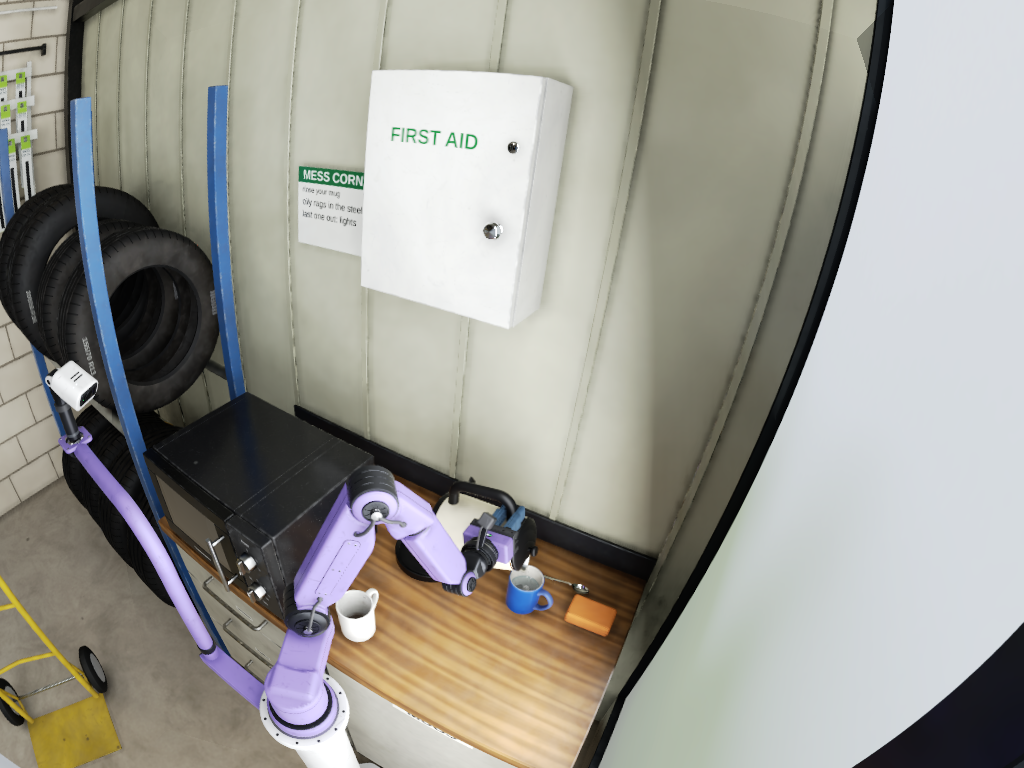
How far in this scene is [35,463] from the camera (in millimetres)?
1979

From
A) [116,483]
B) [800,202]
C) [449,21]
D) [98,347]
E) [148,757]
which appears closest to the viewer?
[116,483]

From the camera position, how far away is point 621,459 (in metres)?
1.13

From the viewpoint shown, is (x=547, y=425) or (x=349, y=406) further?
(x=349, y=406)

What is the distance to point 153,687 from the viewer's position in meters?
1.39

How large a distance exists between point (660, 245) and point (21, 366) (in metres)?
3.00

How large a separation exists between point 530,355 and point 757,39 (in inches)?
31.26

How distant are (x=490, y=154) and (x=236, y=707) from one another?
1.99m

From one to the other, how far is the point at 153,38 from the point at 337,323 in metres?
1.39

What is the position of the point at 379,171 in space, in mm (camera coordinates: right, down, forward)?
(-260, -417, 919)

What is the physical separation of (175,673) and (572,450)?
180.0 centimetres

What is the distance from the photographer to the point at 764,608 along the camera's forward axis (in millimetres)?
587

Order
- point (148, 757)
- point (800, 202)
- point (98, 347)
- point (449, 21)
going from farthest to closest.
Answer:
point (148, 757) > point (98, 347) > point (449, 21) > point (800, 202)

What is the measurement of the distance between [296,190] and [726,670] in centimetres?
142.8

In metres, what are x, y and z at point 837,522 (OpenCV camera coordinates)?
(0.350, 0.149, 0.458)

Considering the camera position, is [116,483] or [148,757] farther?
[148,757]

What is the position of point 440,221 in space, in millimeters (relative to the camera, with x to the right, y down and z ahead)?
(-133, -302, 909)

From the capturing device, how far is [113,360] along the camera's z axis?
3.176 feet

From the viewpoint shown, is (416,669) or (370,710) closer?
(416,669)

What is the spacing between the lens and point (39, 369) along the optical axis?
1.48 m

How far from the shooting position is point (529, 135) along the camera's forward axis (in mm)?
771

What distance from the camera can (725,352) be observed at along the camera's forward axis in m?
0.93

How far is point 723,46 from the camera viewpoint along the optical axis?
2.275 feet
